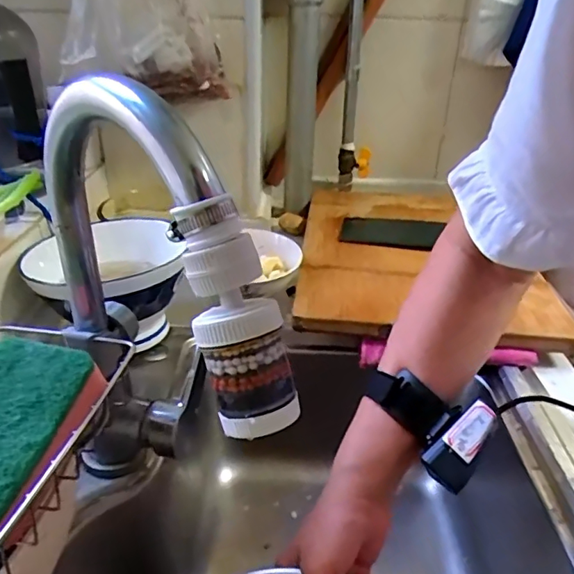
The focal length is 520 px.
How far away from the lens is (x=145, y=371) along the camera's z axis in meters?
0.556

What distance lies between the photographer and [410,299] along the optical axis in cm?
43.1

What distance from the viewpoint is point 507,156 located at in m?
0.305

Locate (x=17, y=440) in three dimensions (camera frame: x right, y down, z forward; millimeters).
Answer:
(-147, 83, 281)

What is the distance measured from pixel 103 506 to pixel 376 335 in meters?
0.320

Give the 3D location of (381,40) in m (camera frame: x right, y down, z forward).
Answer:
(0.159, -0.416, 0.872)

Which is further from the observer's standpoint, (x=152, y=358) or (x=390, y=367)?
(x=152, y=358)

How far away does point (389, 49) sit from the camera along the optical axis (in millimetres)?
882

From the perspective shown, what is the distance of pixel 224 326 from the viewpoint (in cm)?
22.2

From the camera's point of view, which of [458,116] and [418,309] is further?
[458,116]

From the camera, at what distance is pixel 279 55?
3.043 feet

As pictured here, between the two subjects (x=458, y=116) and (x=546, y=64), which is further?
(x=458, y=116)

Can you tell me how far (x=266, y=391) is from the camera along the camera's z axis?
0.231 metres

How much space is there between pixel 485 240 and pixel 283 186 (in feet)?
2.199

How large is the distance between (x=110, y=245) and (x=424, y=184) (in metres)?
0.615

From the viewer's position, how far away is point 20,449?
0.902 feet

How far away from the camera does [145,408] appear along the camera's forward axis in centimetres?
41.6

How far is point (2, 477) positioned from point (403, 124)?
2.820 ft

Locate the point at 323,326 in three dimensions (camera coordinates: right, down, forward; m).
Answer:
(0.040, 0.044, 0.572)

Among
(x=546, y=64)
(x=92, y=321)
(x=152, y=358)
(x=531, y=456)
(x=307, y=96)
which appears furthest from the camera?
(x=307, y=96)

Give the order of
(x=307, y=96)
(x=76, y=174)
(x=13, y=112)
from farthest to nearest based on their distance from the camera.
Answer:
1. (x=307, y=96)
2. (x=13, y=112)
3. (x=76, y=174)

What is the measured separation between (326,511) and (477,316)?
0.623ft

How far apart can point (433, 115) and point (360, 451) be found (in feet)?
2.374
